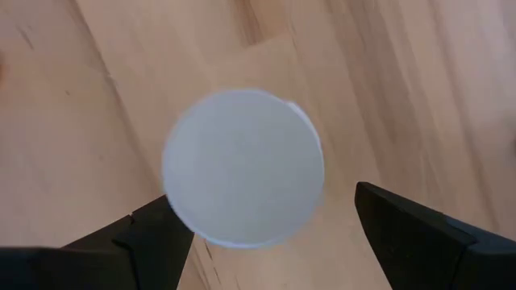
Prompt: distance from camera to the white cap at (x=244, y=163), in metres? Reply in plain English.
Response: The white cap at (x=244, y=163) lies at roughly 0.070 metres from the camera.

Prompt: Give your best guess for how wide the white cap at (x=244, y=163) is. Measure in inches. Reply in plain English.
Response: Side to side, the width of the white cap at (x=244, y=163) is about 1.7 inches.

